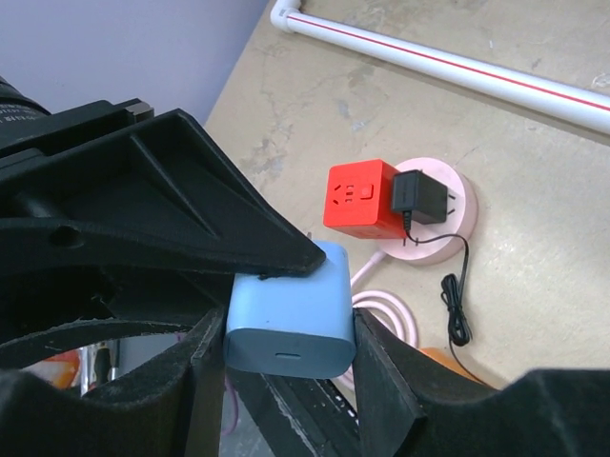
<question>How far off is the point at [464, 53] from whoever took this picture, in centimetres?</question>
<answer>about 42.7cm</answer>
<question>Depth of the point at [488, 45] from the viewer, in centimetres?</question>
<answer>about 41.2cm</answer>
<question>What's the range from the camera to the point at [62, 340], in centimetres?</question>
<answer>about 15.0cm</answer>
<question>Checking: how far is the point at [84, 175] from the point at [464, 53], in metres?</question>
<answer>about 0.409m</answer>
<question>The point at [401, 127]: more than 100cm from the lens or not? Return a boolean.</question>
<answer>false</answer>
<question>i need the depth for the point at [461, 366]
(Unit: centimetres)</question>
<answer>about 36.0cm</answer>
